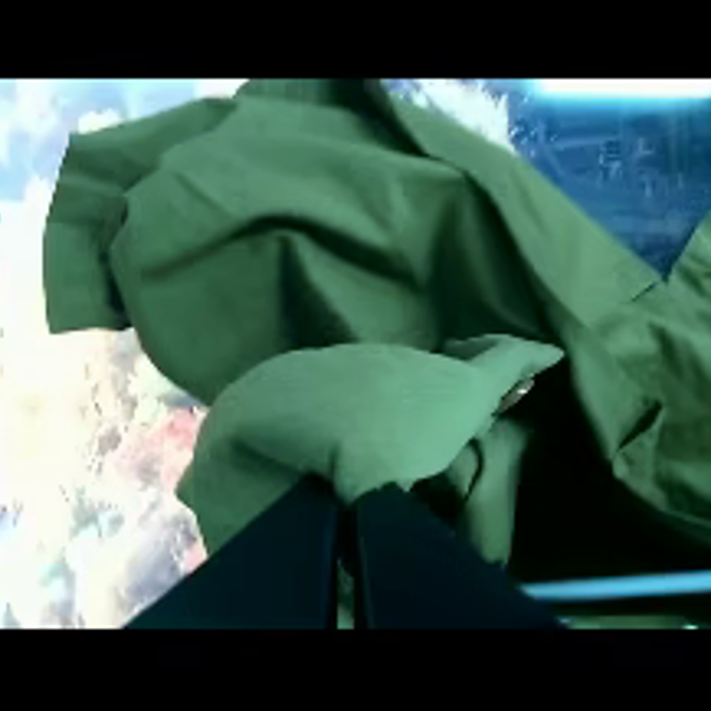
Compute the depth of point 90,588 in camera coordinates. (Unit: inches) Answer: about 14.5 inches
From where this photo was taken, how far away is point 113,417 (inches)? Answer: about 14.6 inches
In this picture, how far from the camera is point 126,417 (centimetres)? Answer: about 37.2 centimetres
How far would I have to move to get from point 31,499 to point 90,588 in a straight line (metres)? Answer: about 0.052 metres
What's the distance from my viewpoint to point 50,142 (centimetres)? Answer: about 35.1 centimetres
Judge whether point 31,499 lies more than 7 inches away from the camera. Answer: yes
